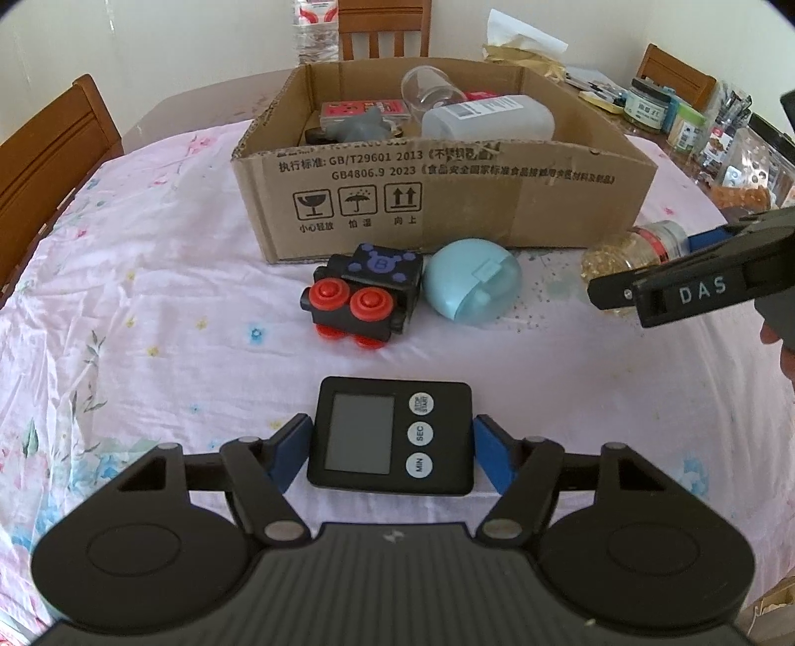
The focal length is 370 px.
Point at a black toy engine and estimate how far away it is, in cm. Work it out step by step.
Pixel: (365, 304)
Opposite edges: (312, 285), (414, 304)
Size in pixels = sqrt((414 - 312)^2 + (304 - 285)^2) = 104 px
Actual size ≈ 5.0 cm
Depth = focal length * actual size / size in pixels = 370 * 5.0 / 104 = 17.8 cm
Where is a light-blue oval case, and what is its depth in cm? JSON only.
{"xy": [472, 280], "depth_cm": 18.4}
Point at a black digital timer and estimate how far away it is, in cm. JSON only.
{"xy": [389, 437], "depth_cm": 14.6}
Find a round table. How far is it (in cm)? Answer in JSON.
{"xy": [149, 308], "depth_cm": 19.7}
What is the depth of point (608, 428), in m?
0.159
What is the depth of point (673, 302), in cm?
11.2
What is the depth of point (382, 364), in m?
0.180
